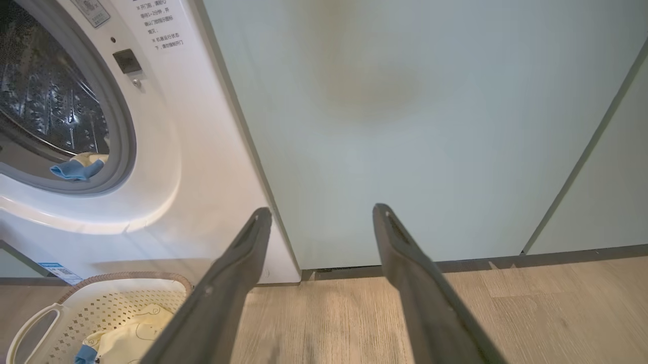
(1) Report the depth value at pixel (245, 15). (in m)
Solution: Roughly 0.211 m.
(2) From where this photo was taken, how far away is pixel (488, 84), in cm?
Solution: Roughly 24.6 cm from the viewpoint.
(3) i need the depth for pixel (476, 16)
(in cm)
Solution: The depth is 20.8 cm.
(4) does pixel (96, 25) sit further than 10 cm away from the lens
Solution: Yes.
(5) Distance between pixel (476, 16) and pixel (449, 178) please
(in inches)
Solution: Close to 7.3 in.
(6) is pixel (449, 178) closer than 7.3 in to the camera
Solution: No.
